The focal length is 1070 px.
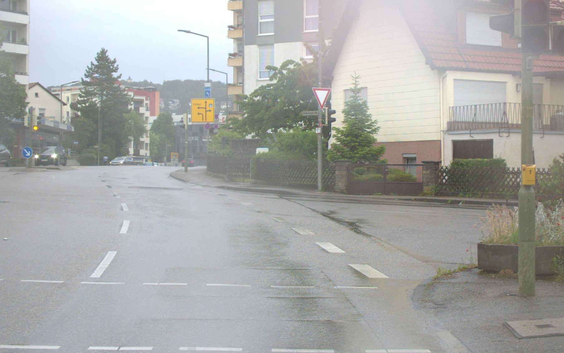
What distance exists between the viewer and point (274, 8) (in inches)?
2728

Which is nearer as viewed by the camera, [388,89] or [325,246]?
[325,246]

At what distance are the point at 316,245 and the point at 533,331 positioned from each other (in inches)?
322

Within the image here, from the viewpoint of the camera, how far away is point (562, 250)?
11.4 metres

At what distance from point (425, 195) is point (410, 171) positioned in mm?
3504

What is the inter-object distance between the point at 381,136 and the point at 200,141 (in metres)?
31.4

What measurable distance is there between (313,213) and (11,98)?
193 feet

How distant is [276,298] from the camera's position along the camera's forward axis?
10.9 meters

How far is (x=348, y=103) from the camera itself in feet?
142

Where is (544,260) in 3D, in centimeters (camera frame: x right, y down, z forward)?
(254, 81, 1035)

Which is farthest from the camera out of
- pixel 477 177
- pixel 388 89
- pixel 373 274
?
pixel 388 89

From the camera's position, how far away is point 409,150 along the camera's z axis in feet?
130

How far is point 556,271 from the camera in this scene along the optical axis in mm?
11423

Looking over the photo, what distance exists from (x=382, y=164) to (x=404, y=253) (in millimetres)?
21168

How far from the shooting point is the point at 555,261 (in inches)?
448

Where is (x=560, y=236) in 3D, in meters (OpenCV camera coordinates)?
(3.12, 0.67, 11.97)

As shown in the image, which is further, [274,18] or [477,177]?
[274,18]

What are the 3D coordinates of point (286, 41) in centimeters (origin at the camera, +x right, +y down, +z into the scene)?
(30, -863, 6864)

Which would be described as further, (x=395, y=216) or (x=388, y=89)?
(x=388, y=89)

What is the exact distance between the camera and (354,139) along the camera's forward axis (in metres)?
37.0

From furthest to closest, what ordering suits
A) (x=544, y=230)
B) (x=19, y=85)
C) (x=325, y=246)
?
(x=19, y=85) → (x=325, y=246) → (x=544, y=230)

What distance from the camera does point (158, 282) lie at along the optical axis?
1225 centimetres

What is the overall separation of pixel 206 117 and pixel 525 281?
56.3 meters
